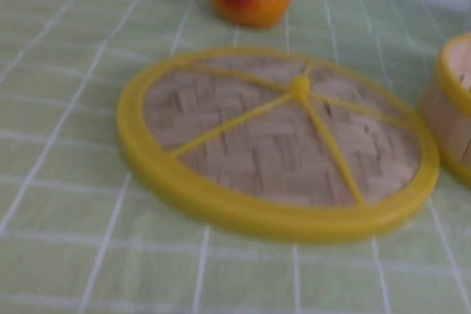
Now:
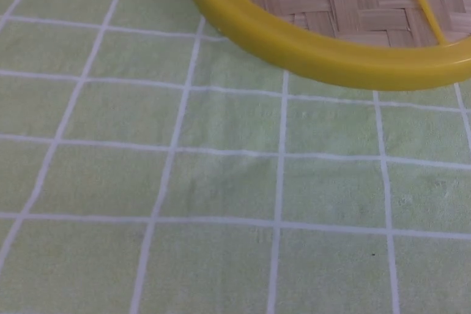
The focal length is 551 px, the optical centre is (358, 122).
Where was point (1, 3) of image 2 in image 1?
out of view
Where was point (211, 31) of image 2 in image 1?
[137, 187]
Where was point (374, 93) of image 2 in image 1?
[294, 248]
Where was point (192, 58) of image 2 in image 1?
[115, 213]
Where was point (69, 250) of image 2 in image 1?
out of view
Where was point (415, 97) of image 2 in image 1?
[334, 254]
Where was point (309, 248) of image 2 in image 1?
out of view
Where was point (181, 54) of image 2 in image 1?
[103, 210]
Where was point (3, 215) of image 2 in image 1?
out of view
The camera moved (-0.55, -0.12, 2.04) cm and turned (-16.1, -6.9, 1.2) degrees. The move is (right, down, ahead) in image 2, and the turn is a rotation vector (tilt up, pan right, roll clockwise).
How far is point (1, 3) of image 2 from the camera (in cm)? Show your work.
Same point in image 1: out of view, so can't triangulate
Depth ~ 28.8 cm
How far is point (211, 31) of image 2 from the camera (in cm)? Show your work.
Same point in image 1: (137, 187)
Lens distortion: small
Without the rotation = (137, 187) rotated by (16.1, 6.9, -1.2) degrees = (210, 35)
Shift in y = 35 - 31 = 4 px, too small to triangulate
Depth ~ 30.2 cm
